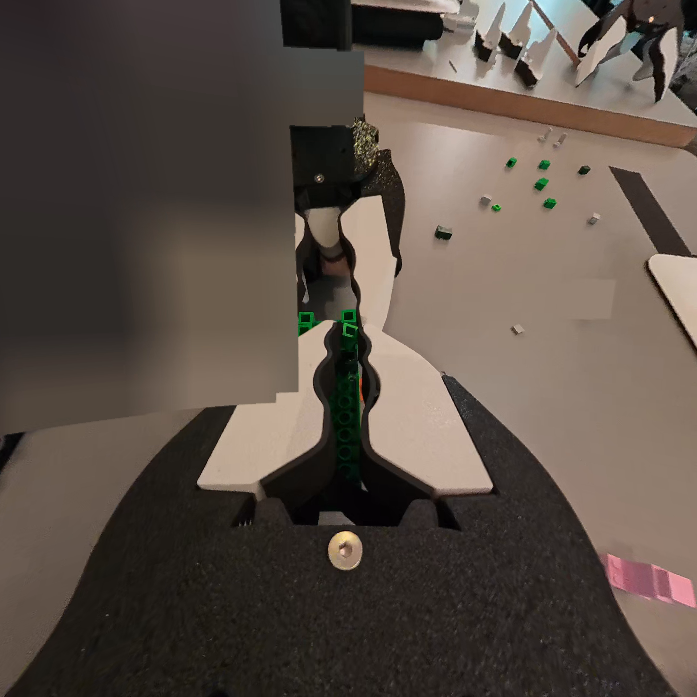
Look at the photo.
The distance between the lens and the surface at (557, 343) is twenty-seven centimetres.
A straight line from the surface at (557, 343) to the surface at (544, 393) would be six centimetres long.
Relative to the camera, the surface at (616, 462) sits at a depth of twenty-three centimetres.
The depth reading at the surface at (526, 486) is six centimetres.
